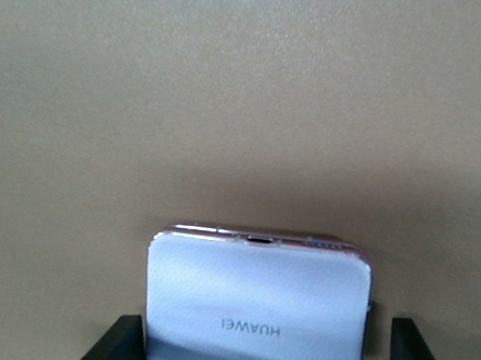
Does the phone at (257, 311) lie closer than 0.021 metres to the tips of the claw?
no

